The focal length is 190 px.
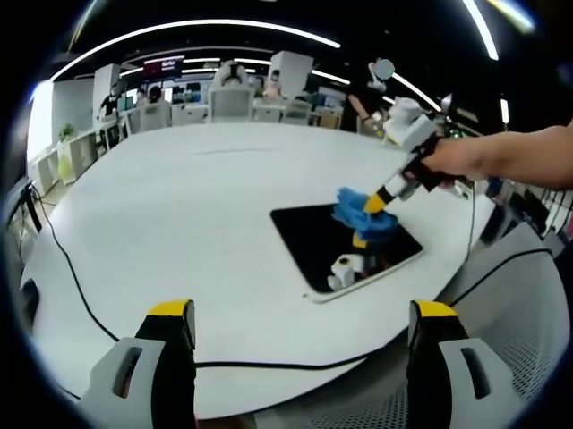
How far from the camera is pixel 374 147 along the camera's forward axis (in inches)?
40.80

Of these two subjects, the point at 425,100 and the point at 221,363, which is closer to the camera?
the point at 221,363

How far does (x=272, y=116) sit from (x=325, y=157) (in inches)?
101.59

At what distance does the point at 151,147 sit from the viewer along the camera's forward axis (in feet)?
1.766

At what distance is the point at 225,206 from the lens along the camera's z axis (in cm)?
29.8

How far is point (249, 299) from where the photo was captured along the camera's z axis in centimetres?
17.6

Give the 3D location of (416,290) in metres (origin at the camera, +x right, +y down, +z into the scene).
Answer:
(0.167, 0.101, 0.210)

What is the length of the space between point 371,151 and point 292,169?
63.8cm

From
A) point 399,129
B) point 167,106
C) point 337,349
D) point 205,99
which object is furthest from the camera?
point 205,99

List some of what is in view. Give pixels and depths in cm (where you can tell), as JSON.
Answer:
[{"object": "round white table", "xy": [179, 223], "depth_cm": 24.6}, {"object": "dark rectangular glass mirror", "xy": [345, 246]}]

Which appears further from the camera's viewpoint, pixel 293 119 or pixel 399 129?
pixel 293 119

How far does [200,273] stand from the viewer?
0.621 ft

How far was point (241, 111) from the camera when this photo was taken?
159.6cm

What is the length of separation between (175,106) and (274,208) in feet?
9.605

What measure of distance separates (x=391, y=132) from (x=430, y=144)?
0.061m

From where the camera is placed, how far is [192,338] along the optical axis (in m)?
0.076

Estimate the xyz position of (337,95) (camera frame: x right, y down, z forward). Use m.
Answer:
(0.904, -2.698, 3.458)

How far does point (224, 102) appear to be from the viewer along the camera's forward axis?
147.2 centimetres
